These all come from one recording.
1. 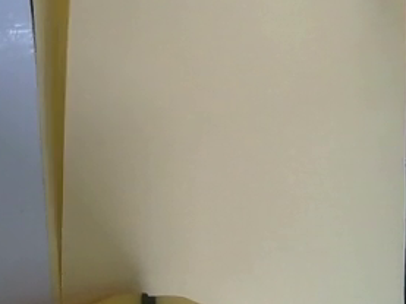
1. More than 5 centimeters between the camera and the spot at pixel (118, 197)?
yes
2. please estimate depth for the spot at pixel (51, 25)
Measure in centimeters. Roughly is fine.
8 centimeters
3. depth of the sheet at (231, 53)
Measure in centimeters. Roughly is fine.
10 centimeters
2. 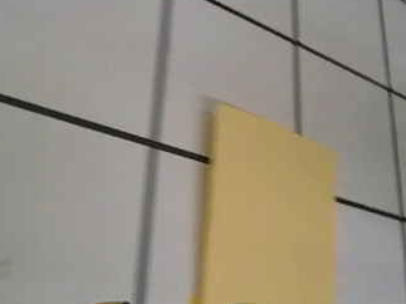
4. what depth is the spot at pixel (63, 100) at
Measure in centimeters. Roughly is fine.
22 centimeters
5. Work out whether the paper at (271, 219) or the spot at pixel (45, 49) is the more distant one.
the paper at (271, 219)
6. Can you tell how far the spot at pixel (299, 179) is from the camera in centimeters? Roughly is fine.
30 centimeters
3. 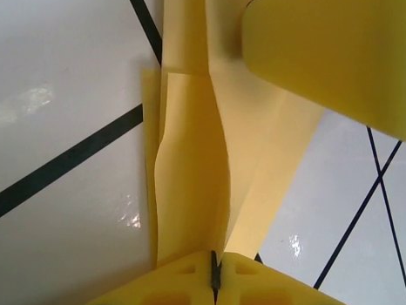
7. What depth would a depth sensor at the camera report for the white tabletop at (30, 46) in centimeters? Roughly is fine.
7 centimeters
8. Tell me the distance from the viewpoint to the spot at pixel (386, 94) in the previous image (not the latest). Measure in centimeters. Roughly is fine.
38 centimeters
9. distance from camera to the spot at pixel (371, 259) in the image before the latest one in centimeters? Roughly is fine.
32 centimeters
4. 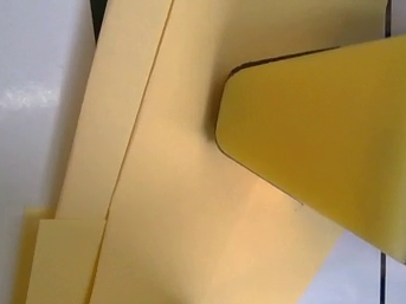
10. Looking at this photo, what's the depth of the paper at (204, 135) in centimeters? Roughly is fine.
9 centimeters
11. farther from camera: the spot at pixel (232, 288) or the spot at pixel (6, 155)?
the spot at pixel (232, 288)
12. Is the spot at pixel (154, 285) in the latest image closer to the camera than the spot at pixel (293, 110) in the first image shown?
yes
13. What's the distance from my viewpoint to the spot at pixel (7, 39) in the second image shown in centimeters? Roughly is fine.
21 centimeters
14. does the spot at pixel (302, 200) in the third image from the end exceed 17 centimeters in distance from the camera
yes
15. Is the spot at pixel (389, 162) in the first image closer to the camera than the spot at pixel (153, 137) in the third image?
no
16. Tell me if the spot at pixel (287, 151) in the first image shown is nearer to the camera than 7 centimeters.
no
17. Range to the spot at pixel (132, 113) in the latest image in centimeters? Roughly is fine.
8 centimeters
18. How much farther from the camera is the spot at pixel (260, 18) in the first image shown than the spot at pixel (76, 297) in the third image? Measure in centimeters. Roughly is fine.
3 centimeters
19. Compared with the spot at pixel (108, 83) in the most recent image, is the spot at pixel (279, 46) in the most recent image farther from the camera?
yes
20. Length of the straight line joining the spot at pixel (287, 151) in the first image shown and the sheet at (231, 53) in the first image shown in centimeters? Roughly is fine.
3 centimeters
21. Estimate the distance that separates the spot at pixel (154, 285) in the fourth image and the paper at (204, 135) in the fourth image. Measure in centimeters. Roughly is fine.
3 centimeters
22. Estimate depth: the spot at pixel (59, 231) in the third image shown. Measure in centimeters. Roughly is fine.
7 centimeters
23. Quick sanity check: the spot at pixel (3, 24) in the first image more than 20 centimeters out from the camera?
no
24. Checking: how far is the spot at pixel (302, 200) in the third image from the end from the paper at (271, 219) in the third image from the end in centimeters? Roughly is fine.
3 centimeters
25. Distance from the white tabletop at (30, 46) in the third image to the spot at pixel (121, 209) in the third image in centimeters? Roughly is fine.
4 centimeters
